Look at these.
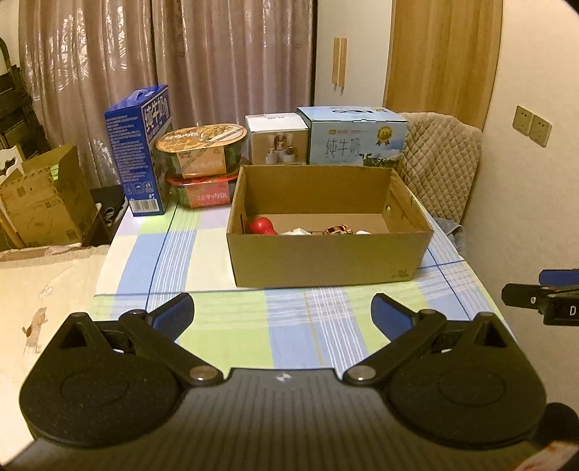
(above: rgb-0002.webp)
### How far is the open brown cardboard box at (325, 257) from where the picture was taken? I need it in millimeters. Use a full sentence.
Along the camera's viewing axis, the open brown cardboard box at (325, 257) is 422 mm out.

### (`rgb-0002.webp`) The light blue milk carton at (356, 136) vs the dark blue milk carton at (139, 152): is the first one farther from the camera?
yes

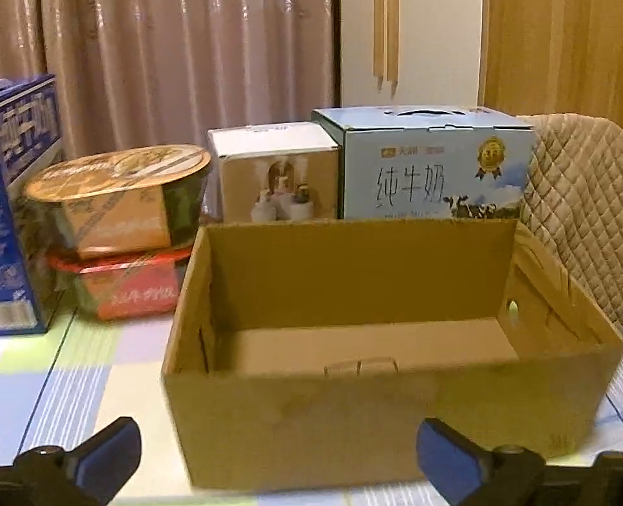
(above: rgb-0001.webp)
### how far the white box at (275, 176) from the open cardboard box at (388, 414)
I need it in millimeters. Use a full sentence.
The white box at (275, 176) and the open cardboard box at (388, 414) are 302 mm apart.

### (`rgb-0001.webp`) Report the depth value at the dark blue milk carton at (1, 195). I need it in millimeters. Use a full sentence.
The distance from the camera to the dark blue milk carton at (1, 195) is 420 mm.

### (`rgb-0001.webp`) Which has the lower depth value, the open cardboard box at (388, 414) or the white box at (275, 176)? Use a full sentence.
Weighing the open cardboard box at (388, 414) against the white box at (275, 176) for camera distance, the nearer is the open cardboard box.

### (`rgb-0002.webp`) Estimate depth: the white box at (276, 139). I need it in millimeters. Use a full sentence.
Relative to the camera, the white box at (276, 139) sits at a depth of 586 mm.

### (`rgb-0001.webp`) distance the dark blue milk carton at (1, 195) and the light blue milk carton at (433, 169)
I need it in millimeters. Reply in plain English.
Straight-line distance, the dark blue milk carton at (1, 195) to the light blue milk carton at (433, 169): 486 mm.

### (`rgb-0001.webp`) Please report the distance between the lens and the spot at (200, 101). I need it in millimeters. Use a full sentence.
The spot at (200, 101) has a depth from the camera of 1392 mm.

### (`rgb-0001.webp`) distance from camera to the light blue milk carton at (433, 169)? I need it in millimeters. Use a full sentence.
The picture puts the light blue milk carton at (433, 169) at a depth of 563 mm.

